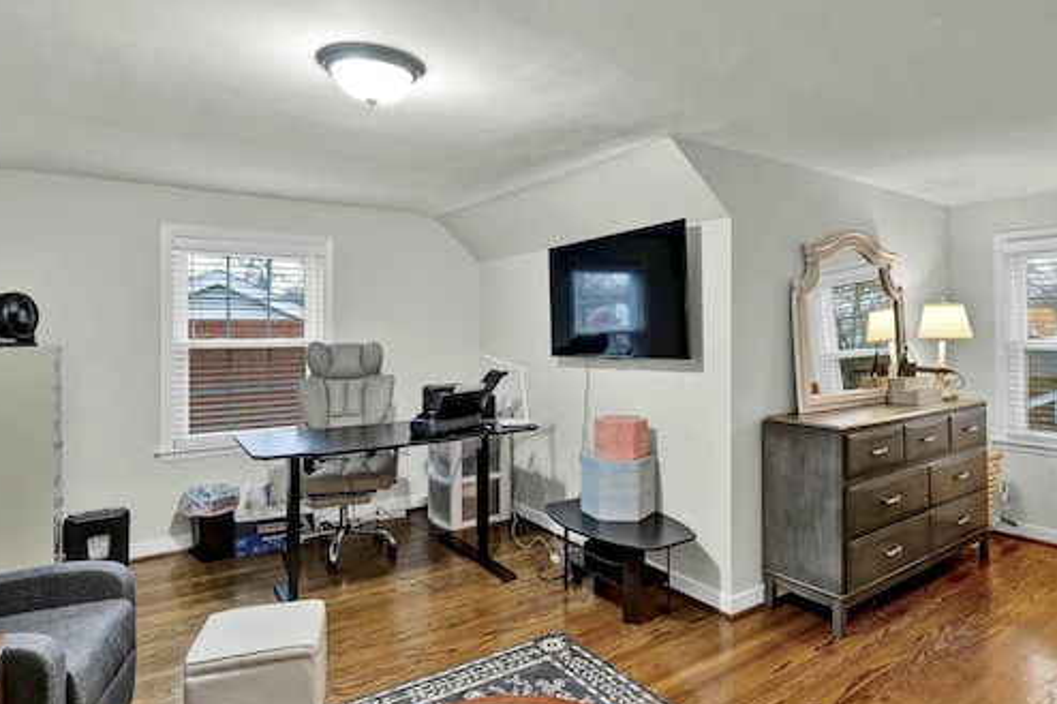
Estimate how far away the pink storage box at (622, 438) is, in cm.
352.3
